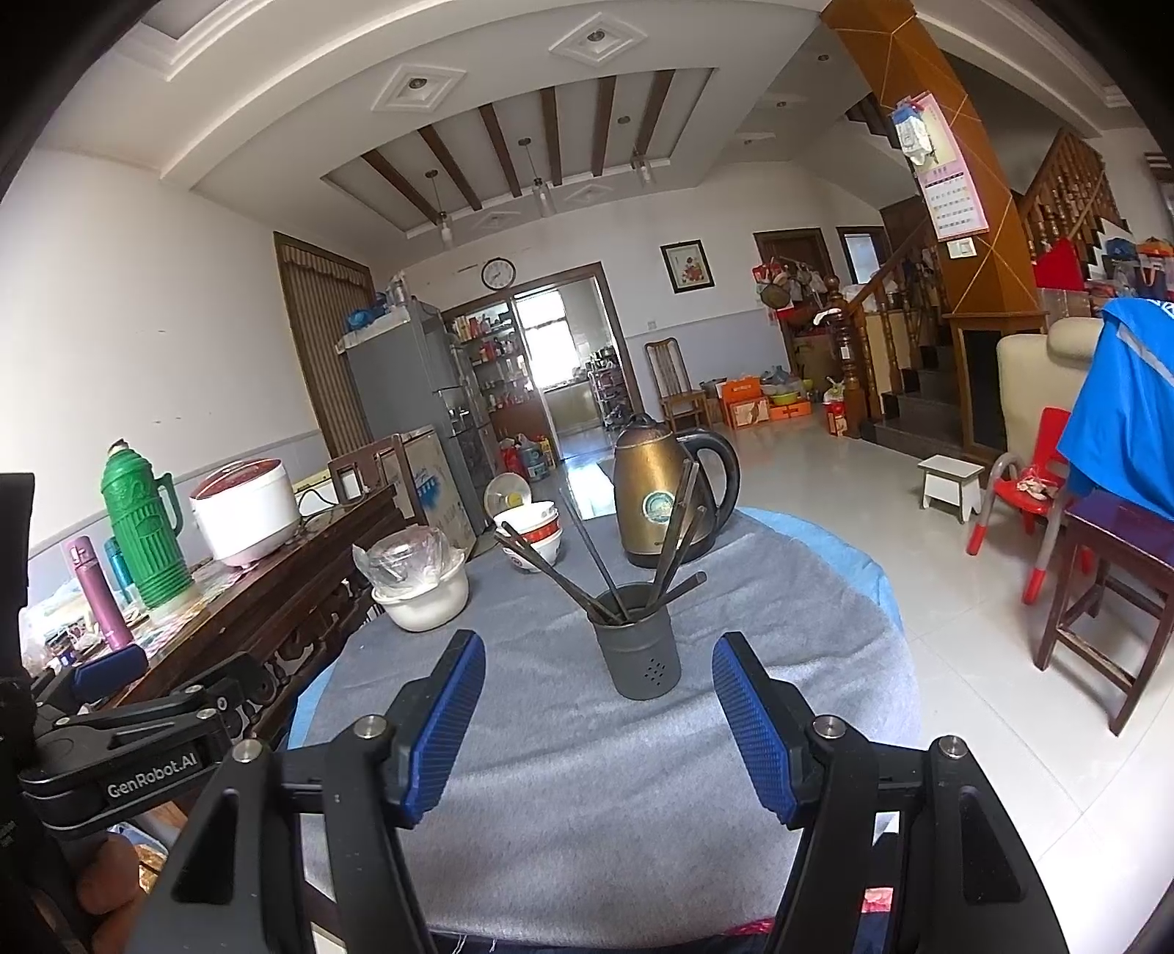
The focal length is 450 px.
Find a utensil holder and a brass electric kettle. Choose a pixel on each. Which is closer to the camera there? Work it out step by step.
Utensil holder: pixel (642, 657), depth ≈ 42.0 cm
Brass electric kettle: pixel (650, 455), depth ≈ 67.4 cm
Comparison: 42.0 < 67.4
Closer to the camera: utensil holder
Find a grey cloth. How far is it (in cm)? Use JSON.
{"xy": [601, 820], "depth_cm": 31.0}
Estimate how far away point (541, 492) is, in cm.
403.2
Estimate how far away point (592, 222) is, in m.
4.147
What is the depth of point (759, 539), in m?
0.679
